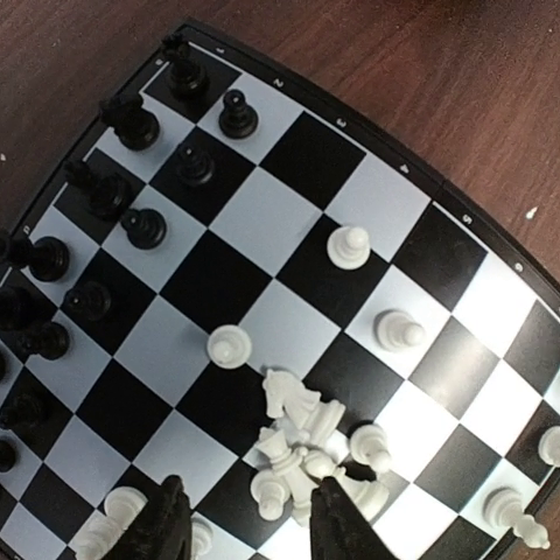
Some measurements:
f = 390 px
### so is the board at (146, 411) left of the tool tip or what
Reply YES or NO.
YES

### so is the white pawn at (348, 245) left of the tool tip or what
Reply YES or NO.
NO

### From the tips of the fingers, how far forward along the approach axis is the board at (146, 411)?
That'd be 2.0 in.

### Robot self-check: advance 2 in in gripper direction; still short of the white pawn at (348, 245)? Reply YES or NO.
YES

